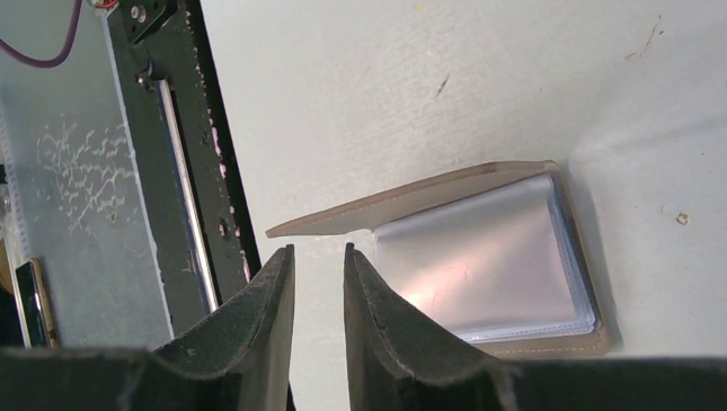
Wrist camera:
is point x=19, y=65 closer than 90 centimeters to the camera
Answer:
yep
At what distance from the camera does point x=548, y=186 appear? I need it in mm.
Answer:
around 219 millimeters
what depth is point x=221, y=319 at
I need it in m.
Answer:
around 0.09 meters
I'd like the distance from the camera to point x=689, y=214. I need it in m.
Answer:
around 0.19 meters
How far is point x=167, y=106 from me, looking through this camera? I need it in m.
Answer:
around 0.39 meters
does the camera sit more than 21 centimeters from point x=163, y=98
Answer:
yep
